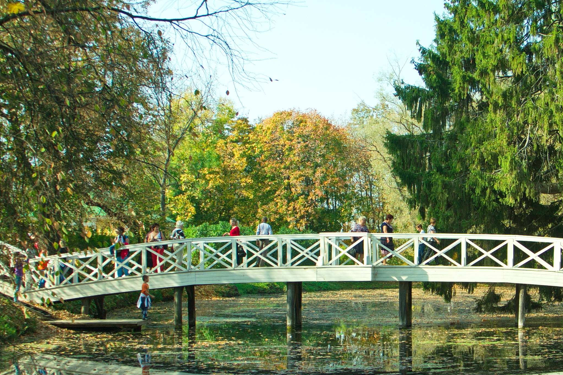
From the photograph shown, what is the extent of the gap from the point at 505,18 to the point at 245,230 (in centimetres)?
2272

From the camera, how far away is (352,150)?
46741 millimetres

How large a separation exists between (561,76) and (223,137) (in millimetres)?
23571

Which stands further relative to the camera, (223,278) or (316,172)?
(316,172)

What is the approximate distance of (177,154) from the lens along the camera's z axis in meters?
40.2

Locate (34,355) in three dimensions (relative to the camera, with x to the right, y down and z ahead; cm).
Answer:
(-503, 347, 1749)

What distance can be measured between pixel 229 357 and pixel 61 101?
8868 mm

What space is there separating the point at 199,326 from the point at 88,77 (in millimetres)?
15191

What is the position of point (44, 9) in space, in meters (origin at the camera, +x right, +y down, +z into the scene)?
(-2.46, -1.86, 9.18)

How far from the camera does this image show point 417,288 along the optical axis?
3799cm

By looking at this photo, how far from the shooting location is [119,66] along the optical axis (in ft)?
31.7

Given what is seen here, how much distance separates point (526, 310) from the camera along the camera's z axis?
24.4m

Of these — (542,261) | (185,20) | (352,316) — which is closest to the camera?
(185,20)

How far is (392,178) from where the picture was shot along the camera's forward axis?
46532mm

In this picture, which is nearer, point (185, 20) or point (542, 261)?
point (185, 20)

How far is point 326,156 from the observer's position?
43269 mm

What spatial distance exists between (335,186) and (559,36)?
78.2ft

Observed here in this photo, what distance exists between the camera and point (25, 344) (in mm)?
19255

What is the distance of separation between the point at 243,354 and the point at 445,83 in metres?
11.4

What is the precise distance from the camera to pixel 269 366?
1564cm

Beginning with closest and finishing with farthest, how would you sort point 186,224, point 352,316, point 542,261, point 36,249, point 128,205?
point 36,249
point 128,205
point 542,261
point 352,316
point 186,224

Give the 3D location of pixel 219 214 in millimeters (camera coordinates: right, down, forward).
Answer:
(-2990, 1361, 41515)

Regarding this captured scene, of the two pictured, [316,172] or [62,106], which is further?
[316,172]
